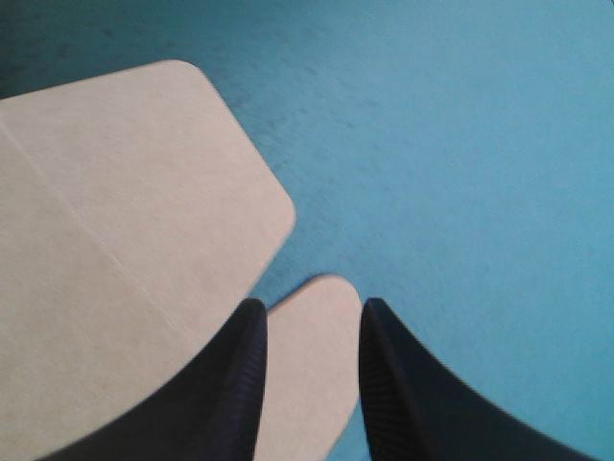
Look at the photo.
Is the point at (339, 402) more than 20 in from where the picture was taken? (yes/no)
No
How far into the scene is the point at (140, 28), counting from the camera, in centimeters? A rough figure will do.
The camera is 27 cm from the point at (140, 28).
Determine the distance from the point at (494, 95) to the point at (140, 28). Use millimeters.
They're about 241 mm apart.
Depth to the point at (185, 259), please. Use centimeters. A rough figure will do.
Around 28 cm.
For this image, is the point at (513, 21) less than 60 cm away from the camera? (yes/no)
Yes
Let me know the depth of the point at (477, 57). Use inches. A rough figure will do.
It's 13 in away.
